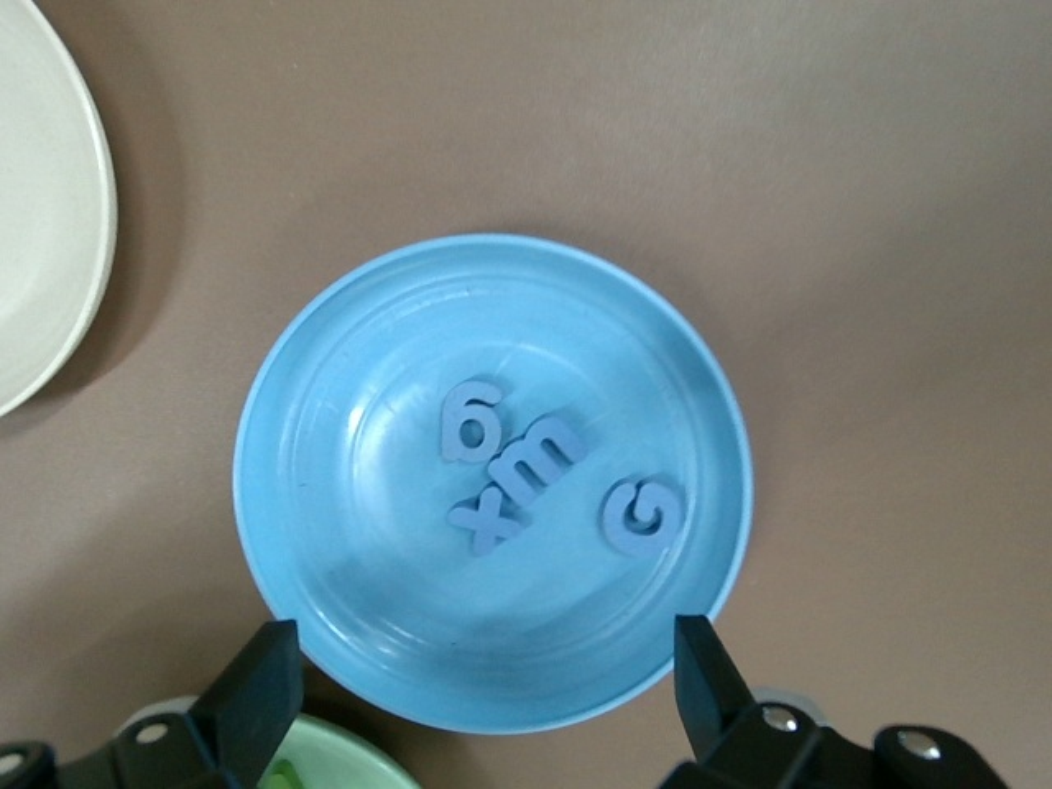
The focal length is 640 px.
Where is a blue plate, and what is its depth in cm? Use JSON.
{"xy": [487, 549], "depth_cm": 26.3}
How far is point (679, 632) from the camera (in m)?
0.139
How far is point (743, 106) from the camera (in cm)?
24.1
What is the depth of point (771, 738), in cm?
9.9
